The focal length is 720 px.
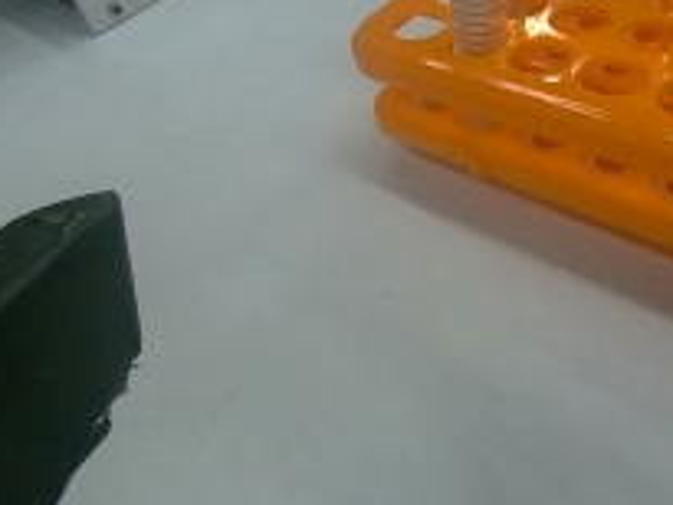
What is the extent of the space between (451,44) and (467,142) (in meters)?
0.030

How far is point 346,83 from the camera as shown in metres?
0.296

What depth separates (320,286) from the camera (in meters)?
0.222

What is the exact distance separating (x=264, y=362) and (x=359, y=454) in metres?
0.042

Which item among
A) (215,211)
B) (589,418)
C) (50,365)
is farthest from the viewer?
(215,211)

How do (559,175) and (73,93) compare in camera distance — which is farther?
(73,93)

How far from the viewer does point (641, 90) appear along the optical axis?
17.6 cm

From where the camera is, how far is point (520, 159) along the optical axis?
20.6 cm

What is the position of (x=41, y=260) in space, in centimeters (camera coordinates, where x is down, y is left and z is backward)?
(0.1, 3.0, -7.6)

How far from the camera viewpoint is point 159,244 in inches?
9.95

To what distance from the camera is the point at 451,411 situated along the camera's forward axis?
0.181m

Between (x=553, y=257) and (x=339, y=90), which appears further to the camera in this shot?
(x=339, y=90)

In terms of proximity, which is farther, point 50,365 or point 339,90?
point 339,90

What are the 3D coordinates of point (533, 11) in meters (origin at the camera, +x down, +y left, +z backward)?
(-0.076, -0.062, -0.217)

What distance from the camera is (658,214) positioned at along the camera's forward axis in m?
0.180

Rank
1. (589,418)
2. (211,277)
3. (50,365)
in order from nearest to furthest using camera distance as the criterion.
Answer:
(50,365), (589,418), (211,277)

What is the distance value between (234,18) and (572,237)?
22.2cm

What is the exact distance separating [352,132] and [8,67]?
20.1 cm

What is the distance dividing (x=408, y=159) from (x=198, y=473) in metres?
0.127

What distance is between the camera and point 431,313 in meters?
0.204

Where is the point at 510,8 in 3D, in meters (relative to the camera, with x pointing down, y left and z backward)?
(-0.078, -0.056, -0.220)

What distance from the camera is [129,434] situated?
0.658 feet

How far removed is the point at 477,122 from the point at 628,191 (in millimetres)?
52
